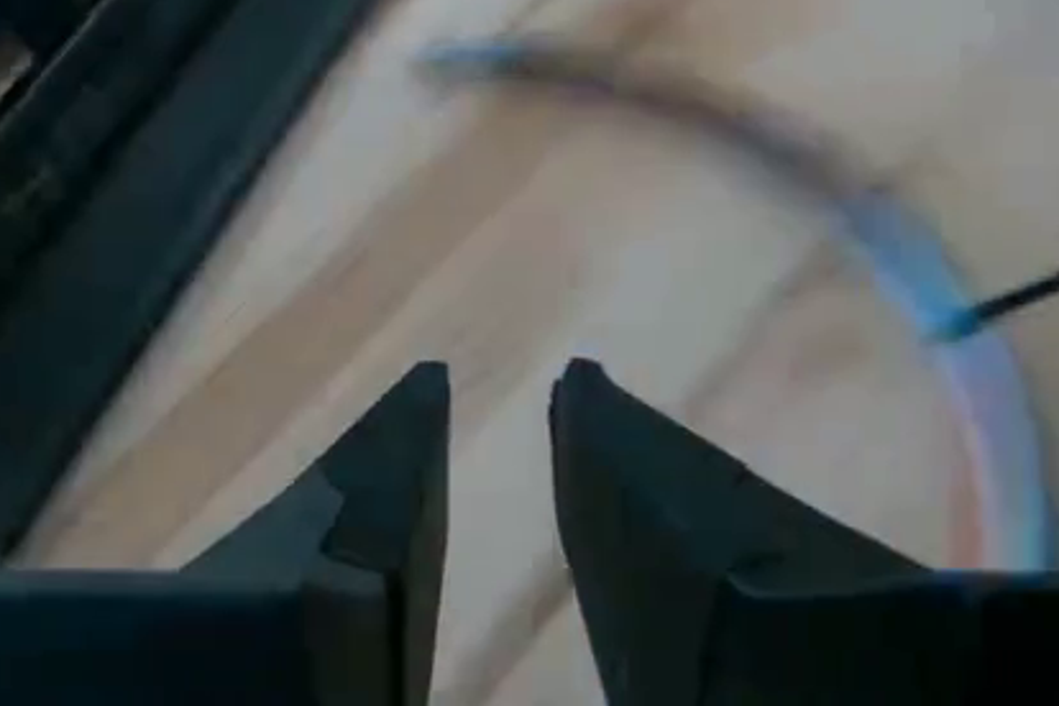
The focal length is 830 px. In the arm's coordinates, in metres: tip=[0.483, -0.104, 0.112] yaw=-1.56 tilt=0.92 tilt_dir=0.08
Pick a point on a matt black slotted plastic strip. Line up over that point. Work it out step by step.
Matt black slotted plastic strip: pixel (8, 428)
Going straight down, the gripper lands at: (497, 579)
Error right in the picture: about -0.139 m
Error up in the picture: about 0.042 m
Picture right, in the arm's axes = (cos(yaw), sin(yaw)) = (cos(-1.56), sin(-1.56)) = (0.011, -1.000)
Picture up, in the arm's axes = (-sin(yaw), cos(yaw)) = (1.000, 0.011)
Move = error right * picture right + error up * picture up = -0.139 * (0.011, -1.000) + 0.042 * (1.000, 0.011) = (0.040, 0.139) m
New position = tip + move = (0.483, -0.104) + (0.040, 0.139) = (0.523, 0.035) m
Length of the move = sqrt(0.040^2 + 0.139^2) = 0.145 m
Lined up before moving (within 0.02 m)? 0.145 >= 0.02, so no
